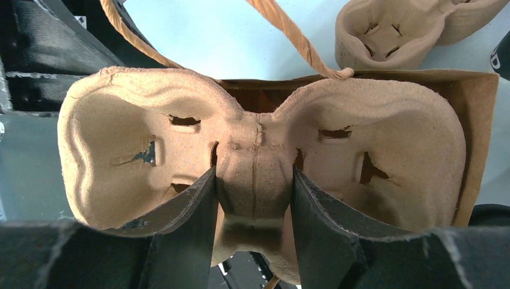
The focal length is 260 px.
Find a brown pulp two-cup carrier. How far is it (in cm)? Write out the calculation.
Location: (384, 138)
Endpoints: (62, 166), (459, 188)
Apparent size = √((459 - 62)² + (188 - 166)²) = 398 px
True size ≈ 20.6 cm
Depth = focal length × true size / apparent size = 260 × 20.6 / 398 = 13.5 cm
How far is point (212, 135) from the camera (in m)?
0.156
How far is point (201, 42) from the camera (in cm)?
52.2
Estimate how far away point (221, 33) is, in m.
0.511
